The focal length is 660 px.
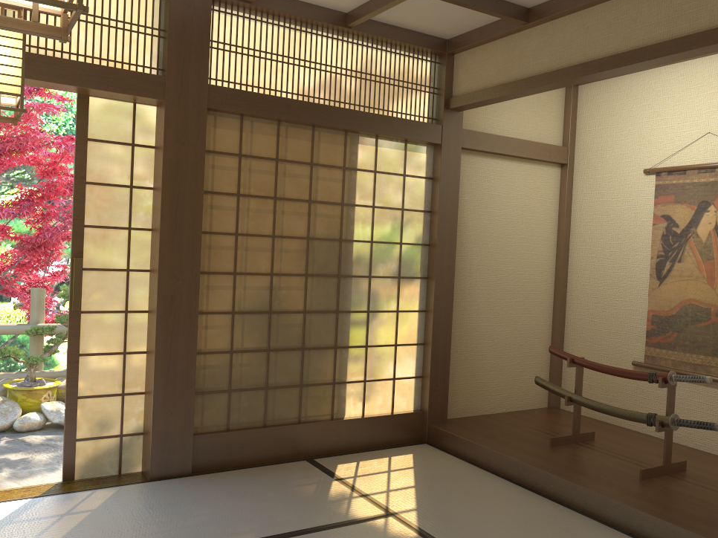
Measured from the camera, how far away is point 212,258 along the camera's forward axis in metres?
4.09

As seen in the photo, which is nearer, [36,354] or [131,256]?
[131,256]

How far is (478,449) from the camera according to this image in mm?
4492

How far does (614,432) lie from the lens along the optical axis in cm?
498

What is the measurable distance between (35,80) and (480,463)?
357 centimetres

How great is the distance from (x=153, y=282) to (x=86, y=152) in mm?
838

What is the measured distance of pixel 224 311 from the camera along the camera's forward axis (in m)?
4.15

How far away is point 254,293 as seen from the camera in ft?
14.0

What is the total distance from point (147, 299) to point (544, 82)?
2.78 meters

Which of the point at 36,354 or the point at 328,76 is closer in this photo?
the point at 328,76

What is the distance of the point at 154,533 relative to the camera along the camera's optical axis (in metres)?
3.16

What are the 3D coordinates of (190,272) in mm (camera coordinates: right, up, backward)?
(-1008, -20, -3932)

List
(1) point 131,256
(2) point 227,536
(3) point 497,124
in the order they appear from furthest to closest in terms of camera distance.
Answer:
(3) point 497,124 > (1) point 131,256 > (2) point 227,536

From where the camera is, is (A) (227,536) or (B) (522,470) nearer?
(A) (227,536)

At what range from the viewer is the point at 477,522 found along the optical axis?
138 inches

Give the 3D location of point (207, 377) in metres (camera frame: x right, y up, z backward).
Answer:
(-0.95, -0.68, -4.11)

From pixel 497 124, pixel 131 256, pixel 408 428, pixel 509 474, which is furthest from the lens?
pixel 497 124

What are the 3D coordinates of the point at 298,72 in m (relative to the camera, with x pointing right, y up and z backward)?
(-0.40, 1.30, -4.34)

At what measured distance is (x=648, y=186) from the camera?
503 centimetres

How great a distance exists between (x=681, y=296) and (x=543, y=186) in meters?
1.42

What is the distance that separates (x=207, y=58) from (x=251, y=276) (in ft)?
4.46

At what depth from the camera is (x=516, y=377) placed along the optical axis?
5.51 meters

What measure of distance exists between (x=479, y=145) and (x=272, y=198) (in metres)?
1.75
